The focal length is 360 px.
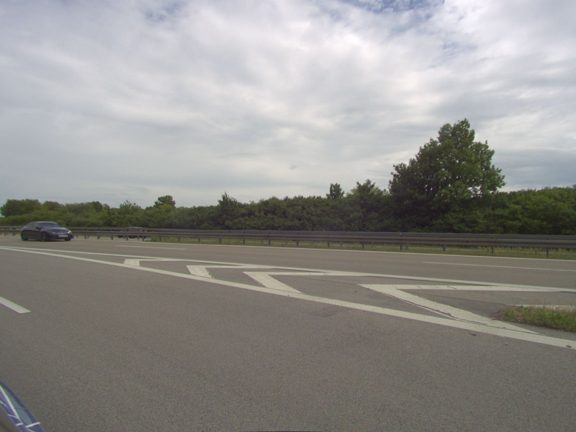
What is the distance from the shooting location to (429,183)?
36928mm

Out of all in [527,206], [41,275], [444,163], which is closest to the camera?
[41,275]

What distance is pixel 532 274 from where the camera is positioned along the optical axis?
9519mm

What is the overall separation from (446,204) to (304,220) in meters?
15.6

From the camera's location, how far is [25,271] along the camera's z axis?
11016 millimetres

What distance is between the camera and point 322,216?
143 feet

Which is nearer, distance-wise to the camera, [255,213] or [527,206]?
[527,206]

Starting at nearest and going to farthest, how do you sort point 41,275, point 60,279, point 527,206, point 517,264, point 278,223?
point 60,279
point 41,275
point 517,264
point 527,206
point 278,223

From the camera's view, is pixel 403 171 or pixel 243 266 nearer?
pixel 243 266

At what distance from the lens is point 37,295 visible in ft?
23.6

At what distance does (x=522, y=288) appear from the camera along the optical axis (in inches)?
295

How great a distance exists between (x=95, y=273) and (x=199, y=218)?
4138 cm

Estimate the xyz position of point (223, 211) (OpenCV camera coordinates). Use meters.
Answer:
(-8.82, -0.61, 49.42)

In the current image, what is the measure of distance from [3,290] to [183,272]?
401 cm

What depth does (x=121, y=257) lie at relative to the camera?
1469cm

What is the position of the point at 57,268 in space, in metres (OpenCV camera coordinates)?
(-7.49, 1.64, 11.68)

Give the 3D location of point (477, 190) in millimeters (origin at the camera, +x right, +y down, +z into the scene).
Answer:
(18422, -2410, 34949)

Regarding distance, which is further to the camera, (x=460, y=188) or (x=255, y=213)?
(x=255, y=213)

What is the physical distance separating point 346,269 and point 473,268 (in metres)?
3.99

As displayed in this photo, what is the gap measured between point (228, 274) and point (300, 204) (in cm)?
3656

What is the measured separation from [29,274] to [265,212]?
3807cm

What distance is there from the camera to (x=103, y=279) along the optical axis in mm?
9215

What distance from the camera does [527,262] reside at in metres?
12.7
